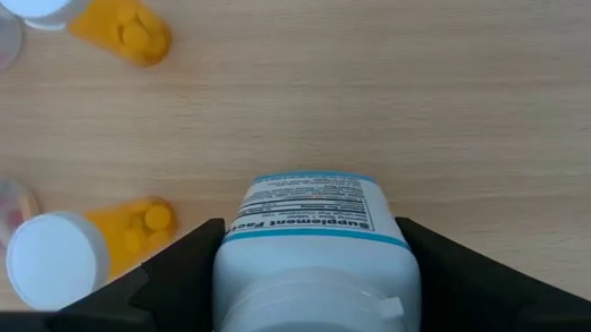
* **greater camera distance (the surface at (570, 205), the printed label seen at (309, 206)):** surface at (570, 205)
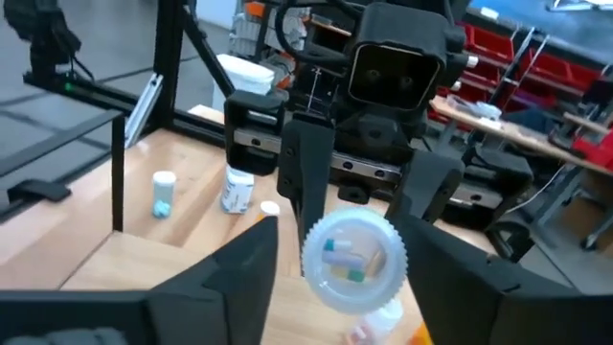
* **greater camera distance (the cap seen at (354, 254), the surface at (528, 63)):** surface at (528, 63)
